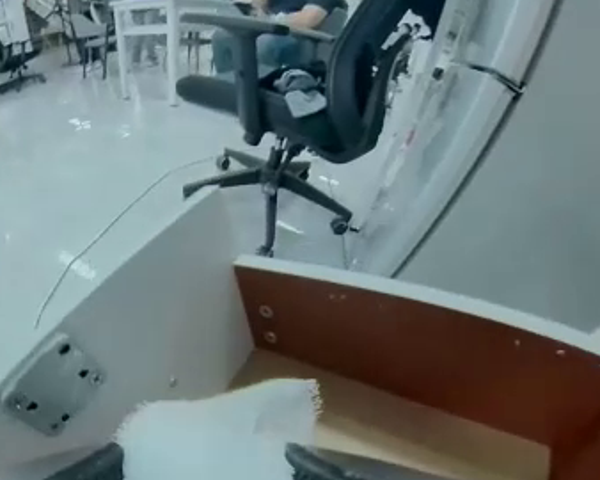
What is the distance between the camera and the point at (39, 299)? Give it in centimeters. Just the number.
52.6

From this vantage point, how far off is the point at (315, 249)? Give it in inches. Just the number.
40.2

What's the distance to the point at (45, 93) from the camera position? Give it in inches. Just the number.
79.4

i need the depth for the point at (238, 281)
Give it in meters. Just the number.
0.202

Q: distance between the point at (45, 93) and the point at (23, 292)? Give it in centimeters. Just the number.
296.4

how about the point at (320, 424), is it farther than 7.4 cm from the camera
Yes.

